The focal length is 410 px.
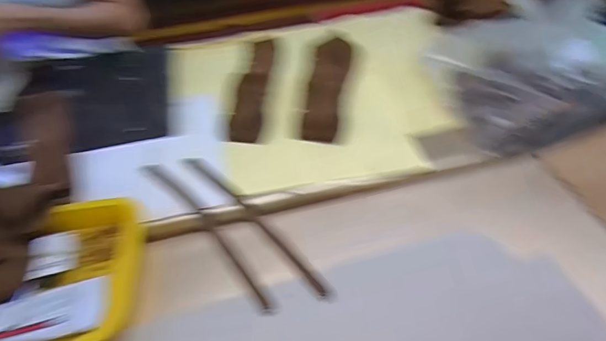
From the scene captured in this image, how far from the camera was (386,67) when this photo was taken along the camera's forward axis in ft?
2.650

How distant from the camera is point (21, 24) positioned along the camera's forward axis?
27.06 inches

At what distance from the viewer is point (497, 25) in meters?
0.800

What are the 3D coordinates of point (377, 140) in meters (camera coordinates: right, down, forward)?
(0.123, -0.049, 0.678)

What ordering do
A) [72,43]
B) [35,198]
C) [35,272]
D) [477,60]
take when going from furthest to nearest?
[72,43]
[477,60]
[35,198]
[35,272]

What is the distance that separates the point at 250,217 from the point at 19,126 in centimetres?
45.8

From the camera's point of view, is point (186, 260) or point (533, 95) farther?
point (533, 95)

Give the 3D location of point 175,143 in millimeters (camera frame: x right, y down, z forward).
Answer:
(-211, -45, 679)

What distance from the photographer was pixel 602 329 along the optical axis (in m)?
0.450

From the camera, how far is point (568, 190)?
57.6 cm

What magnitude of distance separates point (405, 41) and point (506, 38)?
197 millimetres

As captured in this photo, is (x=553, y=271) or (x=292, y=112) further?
(x=292, y=112)

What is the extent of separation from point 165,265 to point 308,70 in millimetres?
477

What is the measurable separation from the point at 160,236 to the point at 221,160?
0.541ft

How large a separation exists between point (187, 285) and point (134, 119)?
359 millimetres

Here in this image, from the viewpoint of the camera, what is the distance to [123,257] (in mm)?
507

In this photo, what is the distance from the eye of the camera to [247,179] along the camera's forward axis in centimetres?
62.2

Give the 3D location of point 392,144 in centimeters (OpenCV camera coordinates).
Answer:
(14.7, -4.3, 67.3)

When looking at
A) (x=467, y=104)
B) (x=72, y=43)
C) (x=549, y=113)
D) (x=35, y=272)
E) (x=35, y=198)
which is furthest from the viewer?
(x=72, y=43)

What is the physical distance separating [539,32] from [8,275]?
35.46 inches

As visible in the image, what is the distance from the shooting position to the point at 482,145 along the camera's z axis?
0.630 meters

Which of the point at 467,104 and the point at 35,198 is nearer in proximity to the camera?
the point at 35,198

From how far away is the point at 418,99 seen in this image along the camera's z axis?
2.382 ft
